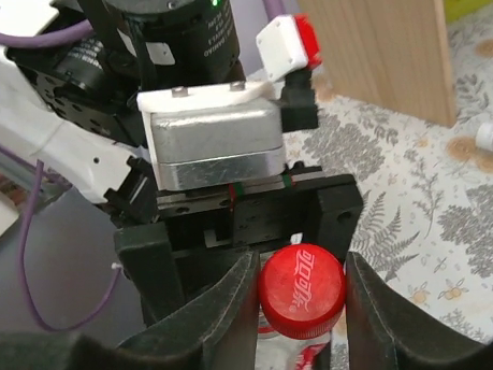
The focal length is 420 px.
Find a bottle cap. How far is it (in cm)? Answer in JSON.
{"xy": [488, 131], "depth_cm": 46.9}
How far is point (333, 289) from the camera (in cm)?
10.5
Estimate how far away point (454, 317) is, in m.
0.41
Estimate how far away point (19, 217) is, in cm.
78.8
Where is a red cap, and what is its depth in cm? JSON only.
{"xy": [302, 282], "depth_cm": 11.9}
